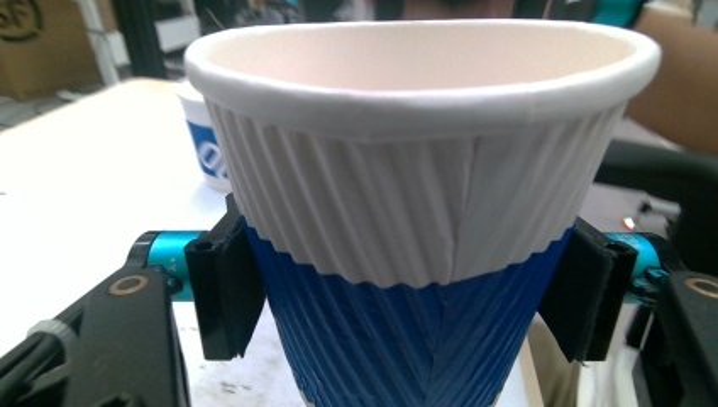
I'd like the distance from the camera to point (442, 297).
A. 2.3 inches
B. 3.3 inches
C. 1.6 inches
D. 4.7 inches
A
Give me the depth of point (688, 163).
A. 13.6 inches
B. 5.8 inches
C. 8.9 inches
A
Distance of point (520, 156) from the lens?
A. 1.1 inches
B. 3.1 inches
C. 1.8 inches
C
What's the range from the camera to point (80, 172)?
A. 14.1 inches
B. 6.5 inches
C. 30.3 inches
A
If you measured from the camera, would point (397, 355) or point (618, 185) be closer?
A. point (397, 355)
B. point (618, 185)
A
